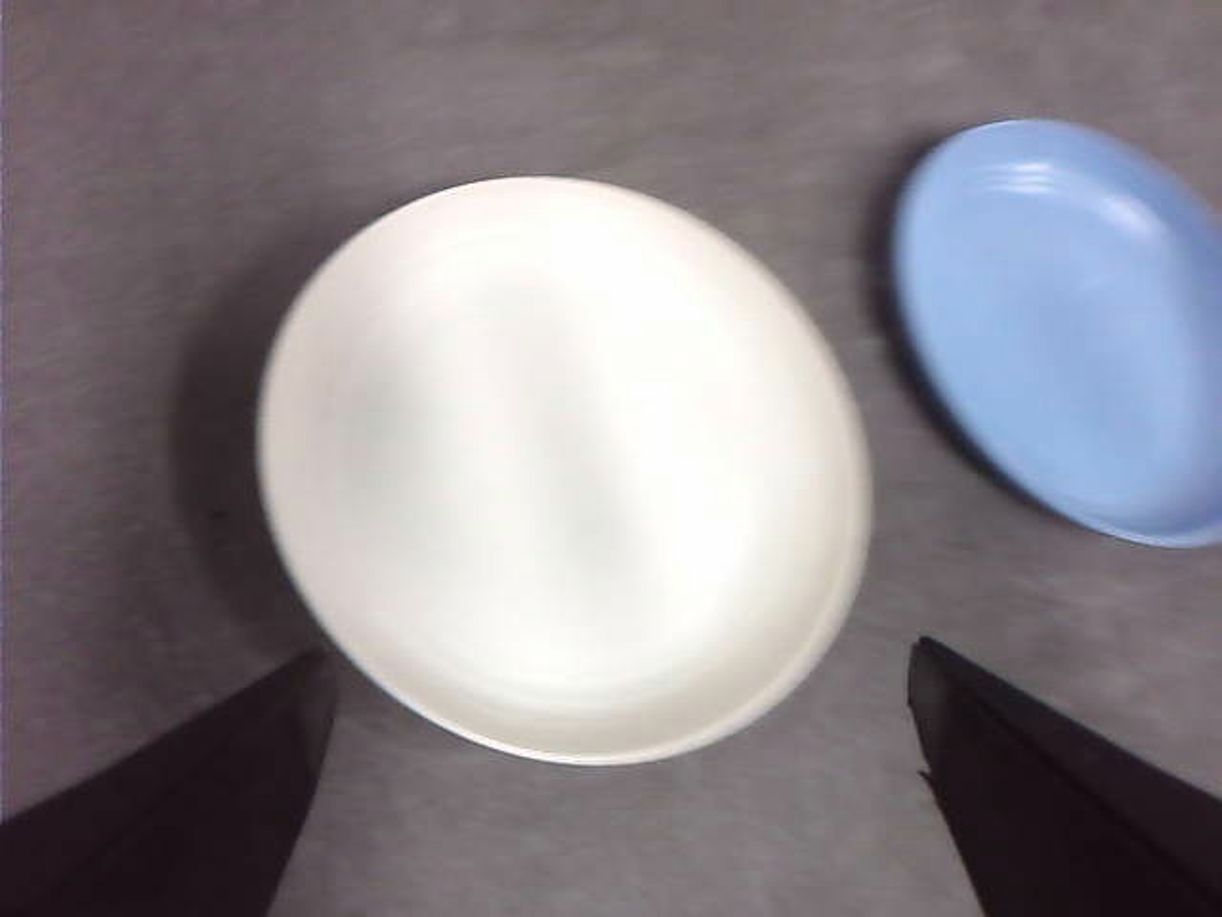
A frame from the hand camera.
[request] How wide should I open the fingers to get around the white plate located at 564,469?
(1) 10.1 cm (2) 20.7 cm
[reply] (2) 20.7 cm
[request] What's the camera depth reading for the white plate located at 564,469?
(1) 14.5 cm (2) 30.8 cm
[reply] (2) 30.8 cm
